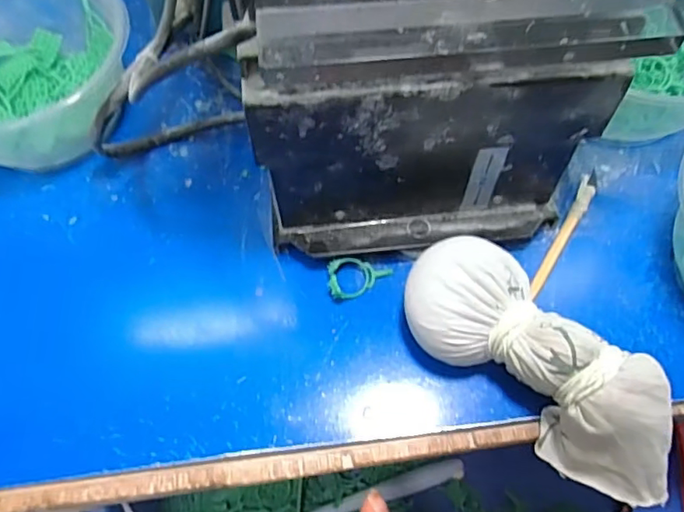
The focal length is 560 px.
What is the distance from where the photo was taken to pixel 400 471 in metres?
0.379

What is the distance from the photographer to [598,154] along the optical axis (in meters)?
0.343

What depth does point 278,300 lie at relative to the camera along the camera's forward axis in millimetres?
301

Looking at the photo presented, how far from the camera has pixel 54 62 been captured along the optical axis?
362 millimetres

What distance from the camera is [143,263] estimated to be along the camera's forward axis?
31.4cm

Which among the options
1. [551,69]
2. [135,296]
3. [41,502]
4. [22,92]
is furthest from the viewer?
[22,92]

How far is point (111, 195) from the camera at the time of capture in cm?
33.7

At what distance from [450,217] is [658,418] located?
5.46 inches

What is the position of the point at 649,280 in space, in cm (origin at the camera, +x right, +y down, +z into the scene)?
(16.9, 1.4, 30.0)

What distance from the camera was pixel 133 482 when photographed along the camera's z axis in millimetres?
259

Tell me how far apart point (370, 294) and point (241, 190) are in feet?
0.340

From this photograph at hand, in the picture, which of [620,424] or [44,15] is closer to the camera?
[620,424]

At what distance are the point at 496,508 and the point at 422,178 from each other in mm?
240

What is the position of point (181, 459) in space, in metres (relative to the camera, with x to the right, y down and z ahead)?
(-0.075, 0.096, 0.261)

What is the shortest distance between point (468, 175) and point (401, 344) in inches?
3.64

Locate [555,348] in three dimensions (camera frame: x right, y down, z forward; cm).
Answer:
(9.2, 4.0, 23.6)

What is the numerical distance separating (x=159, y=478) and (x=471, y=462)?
22.3 centimetres

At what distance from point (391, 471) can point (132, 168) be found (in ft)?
0.863

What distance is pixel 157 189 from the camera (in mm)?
338

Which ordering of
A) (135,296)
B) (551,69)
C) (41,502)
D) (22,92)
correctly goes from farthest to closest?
(22,92) → (135,296) → (41,502) → (551,69)

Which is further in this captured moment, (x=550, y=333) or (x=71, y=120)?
(x=71, y=120)

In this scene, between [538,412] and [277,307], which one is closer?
[538,412]

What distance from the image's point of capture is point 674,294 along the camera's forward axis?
29.4 cm
